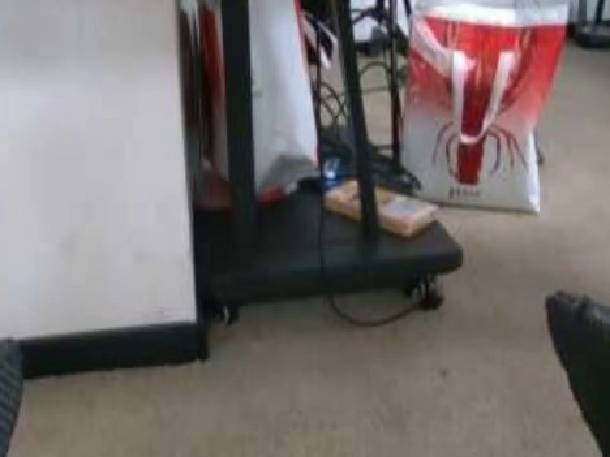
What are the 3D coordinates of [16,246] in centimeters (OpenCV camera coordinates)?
(-38.6, 1.9, 81.5)

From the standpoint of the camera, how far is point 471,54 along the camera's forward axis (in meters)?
1.300

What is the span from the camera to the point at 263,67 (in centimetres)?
103.1

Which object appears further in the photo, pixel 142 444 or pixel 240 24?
pixel 240 24

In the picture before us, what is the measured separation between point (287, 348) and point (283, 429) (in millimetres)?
156

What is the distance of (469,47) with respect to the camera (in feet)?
4.272

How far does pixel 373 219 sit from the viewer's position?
1.040 m

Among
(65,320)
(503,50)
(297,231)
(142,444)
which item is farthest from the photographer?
(503,50)

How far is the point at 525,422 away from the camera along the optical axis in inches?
31.60

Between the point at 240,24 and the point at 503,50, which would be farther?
the point at 503,50

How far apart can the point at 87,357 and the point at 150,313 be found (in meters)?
0.103

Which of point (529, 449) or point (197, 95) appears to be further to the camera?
point (197, 95)

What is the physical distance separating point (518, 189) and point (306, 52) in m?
0.508

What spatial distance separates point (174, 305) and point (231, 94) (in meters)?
0.247

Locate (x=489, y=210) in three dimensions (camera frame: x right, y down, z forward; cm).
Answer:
(37.8, -2.4, 136.5)

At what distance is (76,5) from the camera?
753 millimetres

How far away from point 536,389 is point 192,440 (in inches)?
17.73

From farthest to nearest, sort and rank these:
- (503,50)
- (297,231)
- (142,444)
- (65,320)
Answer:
(503,50) → (297,231) → (65,320) → (142,444)

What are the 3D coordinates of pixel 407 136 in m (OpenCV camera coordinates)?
(0.213, -0.141, 1.378)

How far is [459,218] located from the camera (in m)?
1.344

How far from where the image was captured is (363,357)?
914 mm

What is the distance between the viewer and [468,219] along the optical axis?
133.0 cm

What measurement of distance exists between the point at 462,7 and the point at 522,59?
5.83 inches
